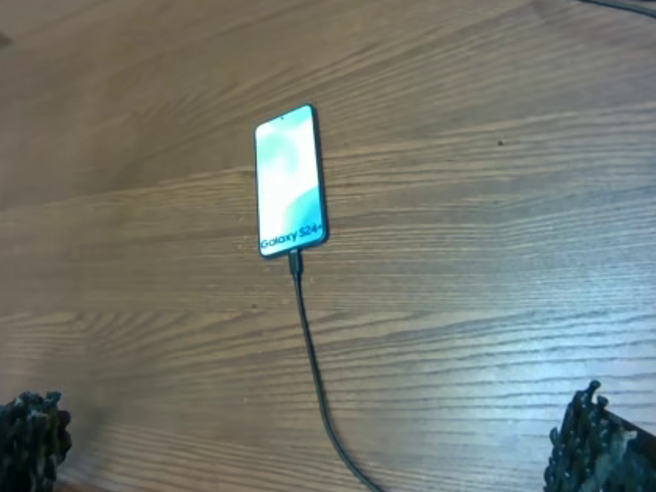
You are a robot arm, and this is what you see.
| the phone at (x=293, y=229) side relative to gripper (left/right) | left |
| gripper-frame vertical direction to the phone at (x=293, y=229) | down |
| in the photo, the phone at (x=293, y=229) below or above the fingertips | above |
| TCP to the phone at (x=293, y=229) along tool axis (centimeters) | 38.4 |
